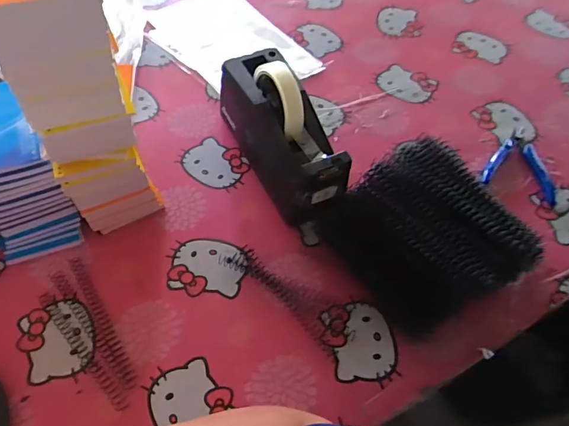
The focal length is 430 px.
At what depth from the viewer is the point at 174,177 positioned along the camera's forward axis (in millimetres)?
531

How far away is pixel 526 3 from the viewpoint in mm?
838

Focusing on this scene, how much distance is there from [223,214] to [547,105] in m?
0.499

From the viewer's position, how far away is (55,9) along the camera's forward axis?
26.2 cm

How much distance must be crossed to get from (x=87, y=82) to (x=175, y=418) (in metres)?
0.306

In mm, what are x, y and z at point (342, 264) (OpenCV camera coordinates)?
(60, 56, 486)

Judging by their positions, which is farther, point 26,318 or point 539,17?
point 539,17

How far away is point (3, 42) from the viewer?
0.858ft

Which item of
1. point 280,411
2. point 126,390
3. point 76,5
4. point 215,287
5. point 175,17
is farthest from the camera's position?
point 175,17

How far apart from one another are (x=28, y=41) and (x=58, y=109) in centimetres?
7.0

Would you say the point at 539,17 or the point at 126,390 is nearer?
the point at 126,390

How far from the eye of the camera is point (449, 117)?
650mm

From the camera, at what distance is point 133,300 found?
1.437ft

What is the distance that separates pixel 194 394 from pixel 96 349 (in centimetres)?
10.6

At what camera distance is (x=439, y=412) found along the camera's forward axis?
4.112ft

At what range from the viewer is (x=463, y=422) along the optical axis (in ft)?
4.034

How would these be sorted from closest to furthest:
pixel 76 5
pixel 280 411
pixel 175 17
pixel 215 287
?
pixel 76 5
pixel 280 411
pixel 215 287
pixel 175 17

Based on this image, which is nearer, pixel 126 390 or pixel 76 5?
pixel 76 5

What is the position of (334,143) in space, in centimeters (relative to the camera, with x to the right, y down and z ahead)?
(6.1, -9.3, 59.5)

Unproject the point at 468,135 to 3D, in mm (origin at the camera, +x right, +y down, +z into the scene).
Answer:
(243, -105, 636)

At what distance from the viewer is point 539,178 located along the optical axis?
597mm

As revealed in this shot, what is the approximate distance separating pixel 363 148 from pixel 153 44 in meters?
0.361

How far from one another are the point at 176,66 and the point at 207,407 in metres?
0.481
